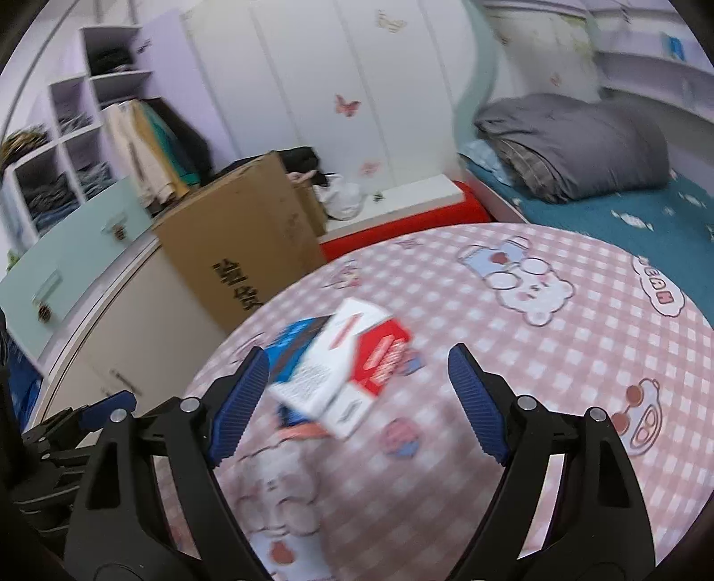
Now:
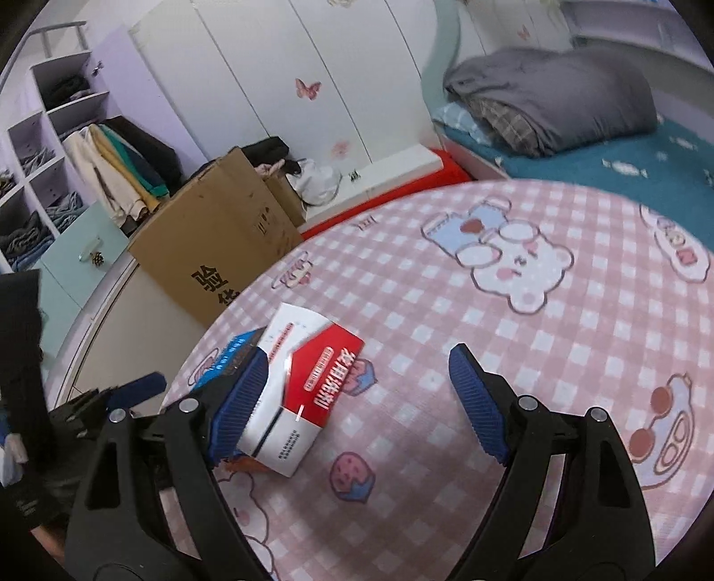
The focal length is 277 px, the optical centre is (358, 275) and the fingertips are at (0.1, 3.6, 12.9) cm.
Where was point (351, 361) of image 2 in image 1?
[403, 349]
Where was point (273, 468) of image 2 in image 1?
[331, 432]
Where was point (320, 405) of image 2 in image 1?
[376, 381]
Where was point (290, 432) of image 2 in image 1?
[349, 402]
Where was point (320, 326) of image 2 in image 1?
[381, 318]
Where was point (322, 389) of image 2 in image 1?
[379, 369]
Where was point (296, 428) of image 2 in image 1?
[354, 400]
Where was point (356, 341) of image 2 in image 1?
[408, 333]
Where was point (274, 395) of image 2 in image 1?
[338, 371]
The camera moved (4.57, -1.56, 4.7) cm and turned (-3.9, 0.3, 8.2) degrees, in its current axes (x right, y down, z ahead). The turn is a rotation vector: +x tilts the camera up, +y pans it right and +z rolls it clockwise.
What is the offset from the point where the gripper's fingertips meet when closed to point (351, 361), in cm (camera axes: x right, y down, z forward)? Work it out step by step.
Match in image 1: (403, 349)
Lens distortion: small
Without the rotation = (403, 349) rotated by (3.9, -0.3, -8.2) degrees = (409, 322)
Parallax in x = 409 − 351 = 58 px
Pixels from centre = 409 − 358 = 51 px
Depth = (focal length × move right − pixels from centre × move ahead) / parallax = (277 × 4.57 − 51 × 4.7) / 58 = (1265.89 − 239.7) / 58 = 1026.19 / 58 = 17.7 cm
Right of the camera ≈ -0.5 cm
Down from the camera ≈ 5.7 cm
From the fingertips = (right, down, depth) − fingertips = (-0.5, 5.7, 17.7) − (0.1, 3.6, 12.9) = (-0.6, 2.1, 4.8) cm
Between the fingers? no
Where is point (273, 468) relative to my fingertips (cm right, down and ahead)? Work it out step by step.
Match in image 1: (331, 432)
Lens distortion: too large to triangulate
Depth ≈ 12.6 cm
Right of the camera ≈ -4.9 cm
Down from the camera ≈ 11.2 cm
From the fingertips = (right, down, depth) − fingertips = (-4.9, 11.2, 12.6) − (0.1, 3.6, 12.9) = (-5.0, 7.6, -0.3) cm
Between the fingers? no
